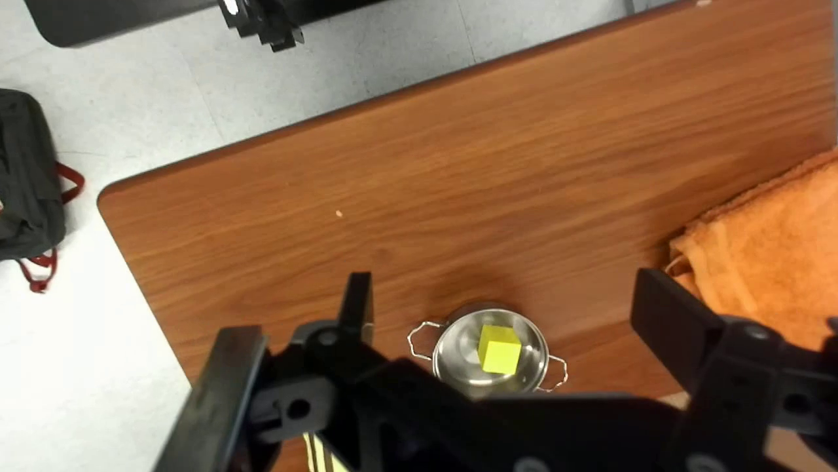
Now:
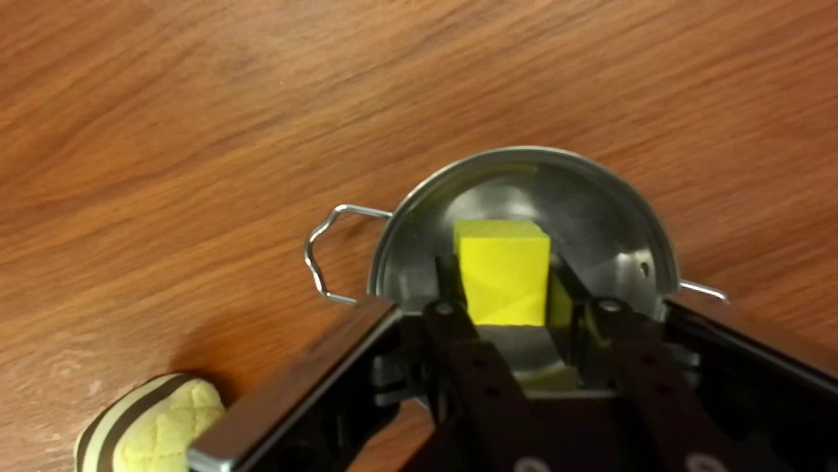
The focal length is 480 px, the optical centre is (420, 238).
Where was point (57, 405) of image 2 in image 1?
hidden
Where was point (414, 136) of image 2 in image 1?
[452, 289]
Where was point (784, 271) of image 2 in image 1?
[596, 350]
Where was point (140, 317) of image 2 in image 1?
hidden
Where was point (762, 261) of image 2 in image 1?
[588, 345]
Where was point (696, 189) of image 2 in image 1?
[565, 317]
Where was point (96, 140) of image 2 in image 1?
[305, 278]
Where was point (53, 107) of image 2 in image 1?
[286, 263]
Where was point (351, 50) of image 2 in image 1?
[430, 253]
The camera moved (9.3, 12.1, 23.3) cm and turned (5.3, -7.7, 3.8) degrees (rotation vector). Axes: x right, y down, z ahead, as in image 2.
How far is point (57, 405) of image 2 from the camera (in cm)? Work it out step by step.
Same point in image 1: hidden, so can't triangulate
Depth ≈ 23.0 cm
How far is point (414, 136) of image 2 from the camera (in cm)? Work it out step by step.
Same point in image 1: (452, 289)
Lens distortion: small
Corrected for the turn = (452, 289) rotated by (-5.3, 7.7, -3.8) degrees = (524, 331)
Disparity in y = 331 - 136 = 195 px
Pixels from centre = 331 - 238 = 93 px
Depth = (focal length × move down - pixels from centre × move ahead) / disparity = (480 × 12.1 - 93 × 23.3) / 195 = (5808 - 2166.9) / 195 = 3641.1 / 195 = 18.7 cm
